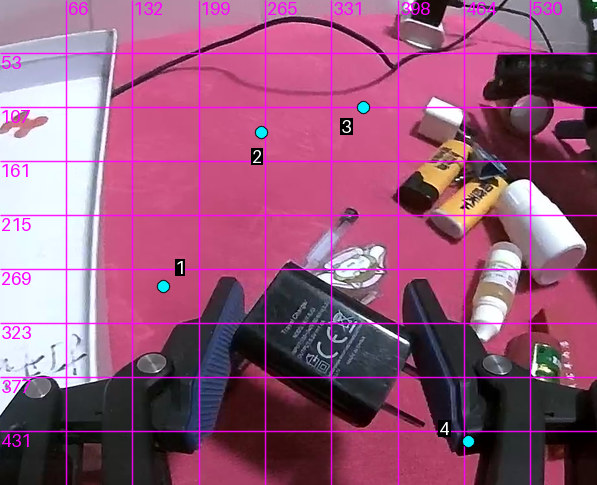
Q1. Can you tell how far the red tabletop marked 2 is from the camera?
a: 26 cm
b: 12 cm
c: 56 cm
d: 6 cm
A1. a

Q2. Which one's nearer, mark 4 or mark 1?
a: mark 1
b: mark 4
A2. b

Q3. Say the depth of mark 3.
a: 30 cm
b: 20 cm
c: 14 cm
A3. a

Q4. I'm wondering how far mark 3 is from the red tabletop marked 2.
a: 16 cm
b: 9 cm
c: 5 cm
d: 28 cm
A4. b

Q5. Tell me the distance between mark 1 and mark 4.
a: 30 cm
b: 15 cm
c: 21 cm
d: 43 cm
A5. b

